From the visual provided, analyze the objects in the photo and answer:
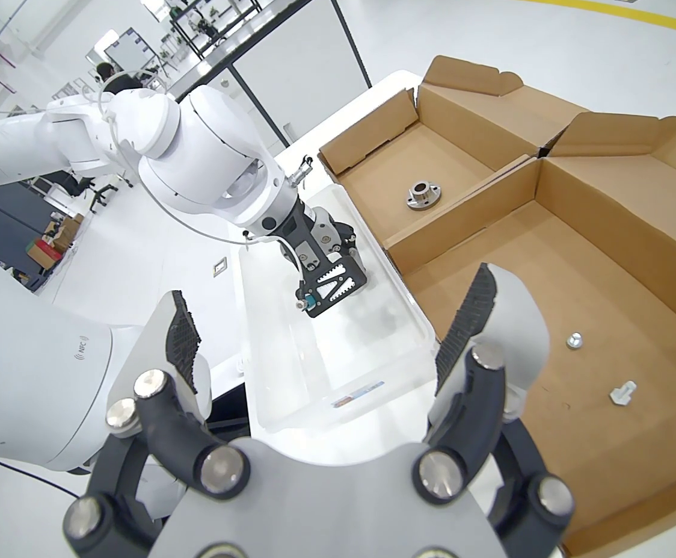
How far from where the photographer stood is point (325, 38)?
2.863 ft

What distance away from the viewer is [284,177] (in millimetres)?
297

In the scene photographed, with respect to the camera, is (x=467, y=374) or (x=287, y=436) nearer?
(x=467, y=374)

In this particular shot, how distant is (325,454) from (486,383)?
1.083 ft

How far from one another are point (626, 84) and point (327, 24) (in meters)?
1.38

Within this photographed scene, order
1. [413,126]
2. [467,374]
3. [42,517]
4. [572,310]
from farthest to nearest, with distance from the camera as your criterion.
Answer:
[42,517] > [413,126] > [572,310] > [467,374]

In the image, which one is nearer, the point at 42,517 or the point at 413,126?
the point at 413,126

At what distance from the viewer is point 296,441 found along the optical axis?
0.36 meters

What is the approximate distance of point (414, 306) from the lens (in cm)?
27.5

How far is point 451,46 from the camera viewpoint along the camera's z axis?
1986 mm

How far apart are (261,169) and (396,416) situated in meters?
0.30

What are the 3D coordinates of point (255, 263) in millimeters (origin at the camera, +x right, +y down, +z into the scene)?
(-146, -25, 494)

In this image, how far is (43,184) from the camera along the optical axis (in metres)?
3.79

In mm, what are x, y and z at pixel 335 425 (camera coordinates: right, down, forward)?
(-6, 178, 352)

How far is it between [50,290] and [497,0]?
5.56 m

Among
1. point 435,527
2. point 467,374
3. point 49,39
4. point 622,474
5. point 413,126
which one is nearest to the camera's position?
point 435,527

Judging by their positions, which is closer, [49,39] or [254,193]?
[254,193]

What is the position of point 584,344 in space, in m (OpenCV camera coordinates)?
(0.240, 0.064, 0.273)

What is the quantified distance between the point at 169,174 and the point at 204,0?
4177mm

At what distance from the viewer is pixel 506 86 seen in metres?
0.60

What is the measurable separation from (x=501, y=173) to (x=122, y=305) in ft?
9.34

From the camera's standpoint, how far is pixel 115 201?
13.514 ft

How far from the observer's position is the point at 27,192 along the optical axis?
3416mm
